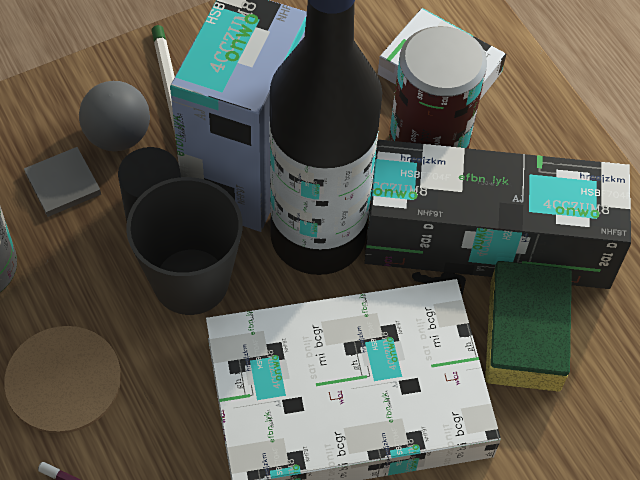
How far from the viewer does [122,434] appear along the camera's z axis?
3.141ft

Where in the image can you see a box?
[497, 212]

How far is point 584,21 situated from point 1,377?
1.528 m

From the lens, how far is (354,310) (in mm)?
975

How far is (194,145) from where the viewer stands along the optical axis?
38.36 inches

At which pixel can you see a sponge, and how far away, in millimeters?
(529, 326), 973 millimeters

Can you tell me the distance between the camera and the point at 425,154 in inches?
39.47

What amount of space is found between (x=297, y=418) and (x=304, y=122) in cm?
21.3

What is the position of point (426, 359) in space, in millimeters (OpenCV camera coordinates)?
(77, 87, 956)

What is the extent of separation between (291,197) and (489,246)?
0.159 meters

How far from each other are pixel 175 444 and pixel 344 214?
0.207 metres

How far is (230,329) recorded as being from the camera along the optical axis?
96.4 cm

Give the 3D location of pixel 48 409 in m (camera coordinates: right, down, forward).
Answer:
(-0.198, 0.124, 0.961)

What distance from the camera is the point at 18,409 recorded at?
0.960 metres

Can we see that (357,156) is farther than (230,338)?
No

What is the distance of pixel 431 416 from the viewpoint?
93.4 cm

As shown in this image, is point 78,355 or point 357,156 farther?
point 78,355

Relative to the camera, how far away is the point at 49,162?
106.6cm
